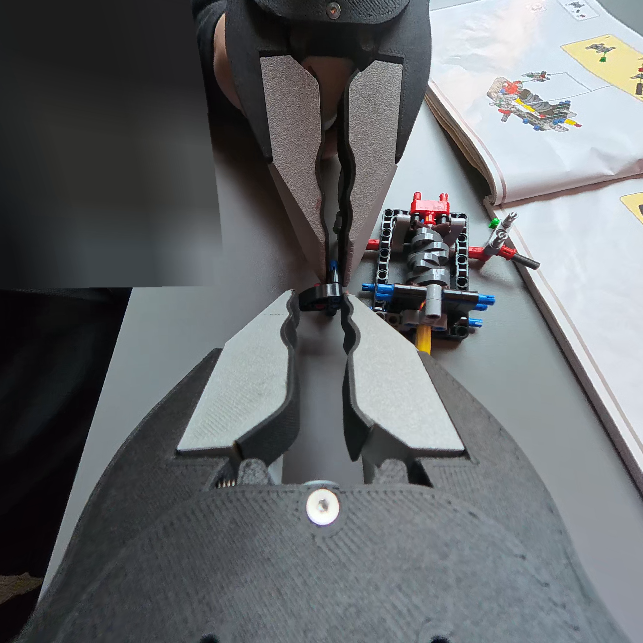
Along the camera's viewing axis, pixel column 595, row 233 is 173 mm out.
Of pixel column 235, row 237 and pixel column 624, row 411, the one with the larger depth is pixel column 235, row 237.
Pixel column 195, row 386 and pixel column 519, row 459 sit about 85 mm from each other.
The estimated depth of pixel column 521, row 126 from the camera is 203 mm.
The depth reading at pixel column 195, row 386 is 80 mm.
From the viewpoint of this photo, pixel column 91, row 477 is 153 mm away.
